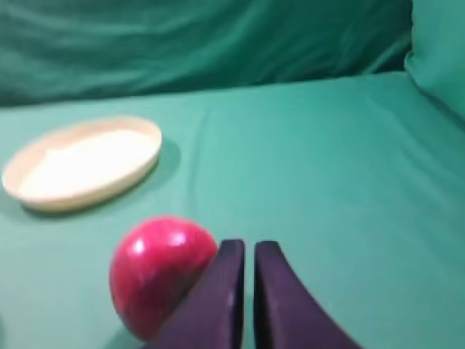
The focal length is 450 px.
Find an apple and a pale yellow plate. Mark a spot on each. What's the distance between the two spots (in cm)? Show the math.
Apple: pixel (165, 254), depth ≈ 28.1 cm
Pale yellow plate: pixel (88, 162), depth ≈ 56.7 cm
Difference across the image ≈ 15.6 cm
Depth difference = 56.7 − 28.1 = 28.6 cm
Straight-line distance = √(difference across the image² + depth difference²) = √(15.6² + 28.6²) = 32.6 cm
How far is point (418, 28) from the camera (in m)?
0.643
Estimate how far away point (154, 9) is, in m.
0.715
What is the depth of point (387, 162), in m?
0.475
